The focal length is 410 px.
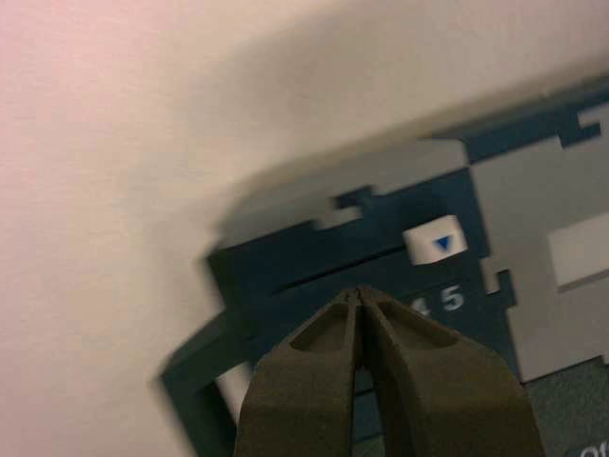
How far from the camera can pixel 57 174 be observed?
0.787 feet

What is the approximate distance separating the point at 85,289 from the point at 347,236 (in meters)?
0.179

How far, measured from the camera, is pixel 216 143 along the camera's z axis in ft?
0.774

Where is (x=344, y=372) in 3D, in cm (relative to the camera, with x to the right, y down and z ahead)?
(0.8, 2.8, 7.9)

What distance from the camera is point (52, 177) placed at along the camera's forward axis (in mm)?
240

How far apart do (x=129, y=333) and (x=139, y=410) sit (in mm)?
54

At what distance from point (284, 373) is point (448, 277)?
0.104m

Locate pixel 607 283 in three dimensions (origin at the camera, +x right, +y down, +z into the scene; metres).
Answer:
(0.128, 0.023, 0.164)

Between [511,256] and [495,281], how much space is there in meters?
0.012

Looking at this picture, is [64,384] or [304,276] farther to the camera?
[64,384]

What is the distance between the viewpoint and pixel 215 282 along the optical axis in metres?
0.161

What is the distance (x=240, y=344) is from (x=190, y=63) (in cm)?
15.3

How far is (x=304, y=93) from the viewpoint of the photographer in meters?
0.230

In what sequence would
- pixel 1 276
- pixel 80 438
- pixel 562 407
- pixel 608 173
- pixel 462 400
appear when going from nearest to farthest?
pixel 462 400 < pixel 608 173 < pixel 562 407 < pixel 1 276 < pixel 80 438

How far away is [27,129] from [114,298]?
105 millimetres

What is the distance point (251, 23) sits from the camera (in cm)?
22.3

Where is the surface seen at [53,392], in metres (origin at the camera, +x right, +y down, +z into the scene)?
(-0.157, 0.103, 0.267)

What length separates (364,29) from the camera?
22.3 cm

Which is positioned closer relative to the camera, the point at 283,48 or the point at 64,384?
the point at 283,48

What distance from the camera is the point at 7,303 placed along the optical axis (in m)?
0.255

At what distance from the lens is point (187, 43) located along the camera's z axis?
22.5cm

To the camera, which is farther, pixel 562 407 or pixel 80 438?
pixel 80 438

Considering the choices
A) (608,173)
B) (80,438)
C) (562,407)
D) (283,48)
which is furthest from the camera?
(80,438)
